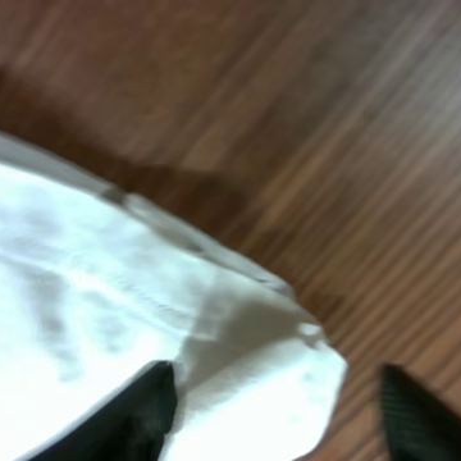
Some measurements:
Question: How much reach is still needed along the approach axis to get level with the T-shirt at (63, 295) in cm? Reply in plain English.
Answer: Only counting the approach direction, the T-shirt at (63, 295) is forward of the fingertip plane by 4.2cm.

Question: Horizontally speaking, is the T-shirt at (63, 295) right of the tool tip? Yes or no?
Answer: No.

